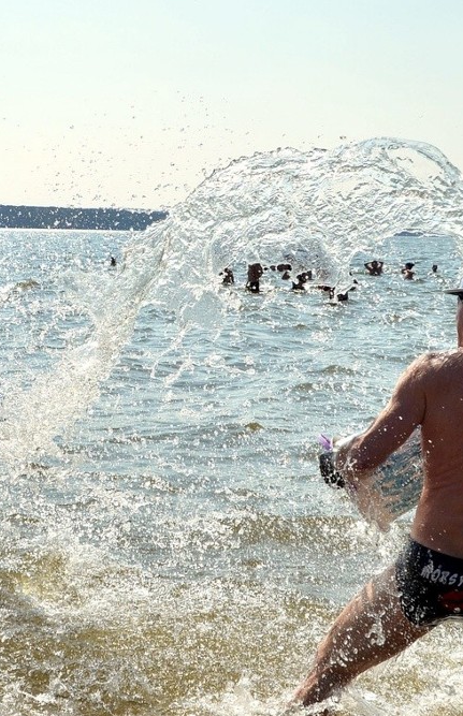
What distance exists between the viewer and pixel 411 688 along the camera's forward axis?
197 inches

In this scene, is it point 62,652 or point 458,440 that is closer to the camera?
point 458,440

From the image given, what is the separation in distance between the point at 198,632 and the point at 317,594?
1.09 metres

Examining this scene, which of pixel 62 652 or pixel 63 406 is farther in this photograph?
pixel 63 406

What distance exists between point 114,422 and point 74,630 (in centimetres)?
626

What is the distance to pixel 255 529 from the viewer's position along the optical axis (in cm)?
771

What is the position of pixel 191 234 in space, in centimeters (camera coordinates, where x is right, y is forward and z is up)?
(-25, 705, 78)

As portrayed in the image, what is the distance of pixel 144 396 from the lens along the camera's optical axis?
13397 mm

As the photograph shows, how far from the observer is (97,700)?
4552 mm

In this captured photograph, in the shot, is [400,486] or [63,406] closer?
[400,486]

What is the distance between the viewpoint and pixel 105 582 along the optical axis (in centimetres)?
638

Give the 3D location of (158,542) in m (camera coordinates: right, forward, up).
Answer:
(-0.49, 7.32, -1.24)

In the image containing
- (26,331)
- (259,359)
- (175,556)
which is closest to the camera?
(175,556)

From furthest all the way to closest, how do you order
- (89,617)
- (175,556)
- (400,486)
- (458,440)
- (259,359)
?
1. (259,359)
2. (175,556)
3. (89,617)
4. (400,486)
5. (458,440)

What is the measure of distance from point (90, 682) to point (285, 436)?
645cm

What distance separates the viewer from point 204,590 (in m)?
6.30

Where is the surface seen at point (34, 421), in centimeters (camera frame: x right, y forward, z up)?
(-141, 787, -46)

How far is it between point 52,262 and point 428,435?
7159 cm

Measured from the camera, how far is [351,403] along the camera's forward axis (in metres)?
13.3

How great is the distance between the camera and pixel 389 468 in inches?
176

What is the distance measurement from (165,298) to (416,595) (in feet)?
14.7

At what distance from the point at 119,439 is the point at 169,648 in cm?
561

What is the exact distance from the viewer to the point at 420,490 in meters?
4.58
